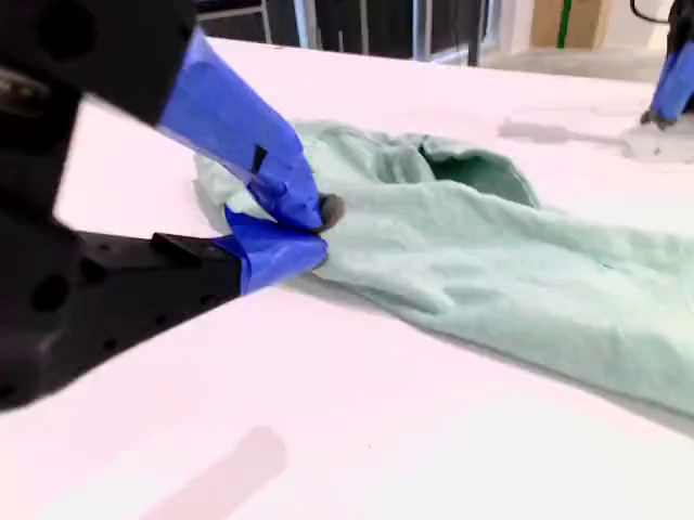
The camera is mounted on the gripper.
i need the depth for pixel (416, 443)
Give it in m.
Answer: 0.127 m
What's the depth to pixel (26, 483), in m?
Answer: 0.121 m
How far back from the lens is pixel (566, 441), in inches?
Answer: 4.9 in
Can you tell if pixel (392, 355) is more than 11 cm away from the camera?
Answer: yes
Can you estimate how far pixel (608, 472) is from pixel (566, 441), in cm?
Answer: 1.1 cm
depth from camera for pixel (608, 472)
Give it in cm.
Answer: 11.8 cm
